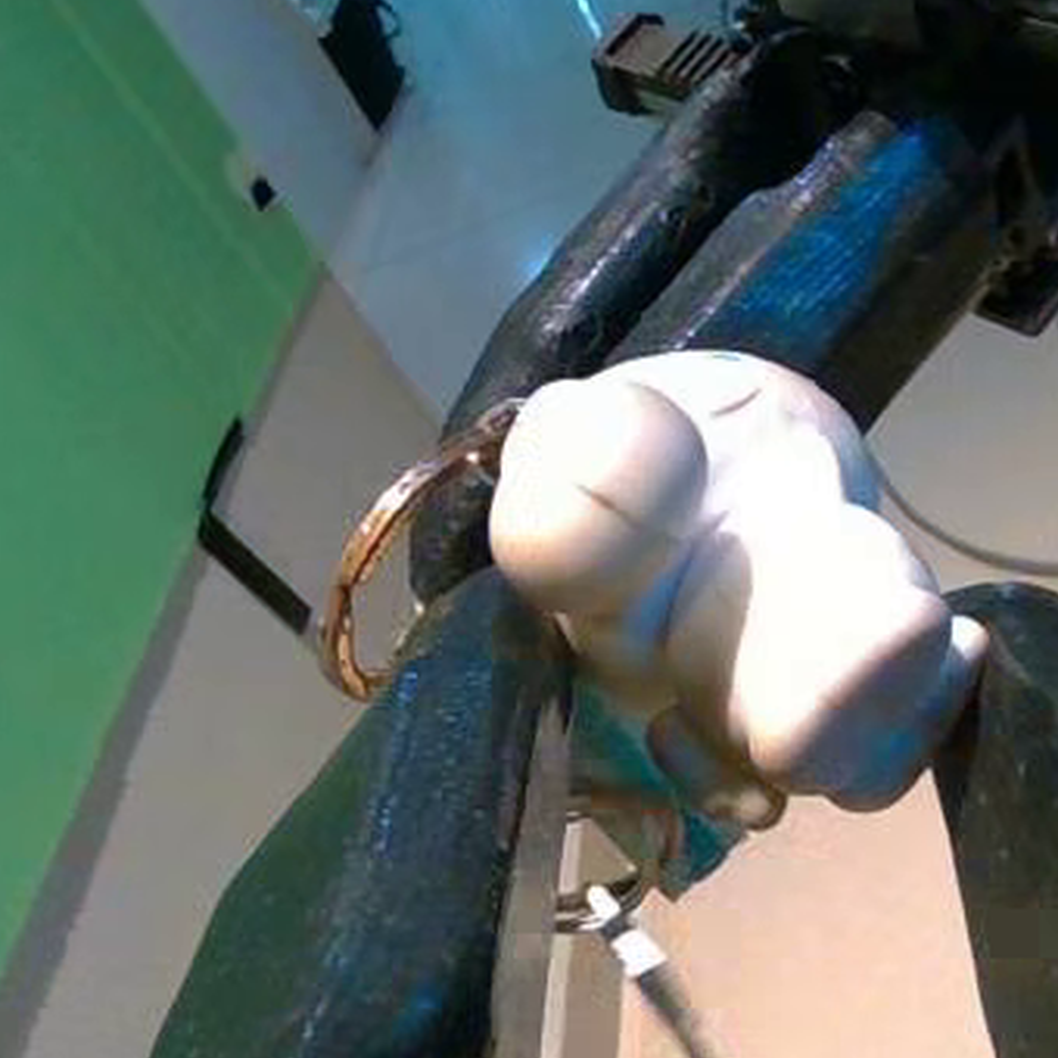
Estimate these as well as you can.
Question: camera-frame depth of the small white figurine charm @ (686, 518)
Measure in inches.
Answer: 3.3

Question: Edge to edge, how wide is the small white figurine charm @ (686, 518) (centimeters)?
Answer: 2.6

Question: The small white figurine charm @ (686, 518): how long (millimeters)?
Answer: 36

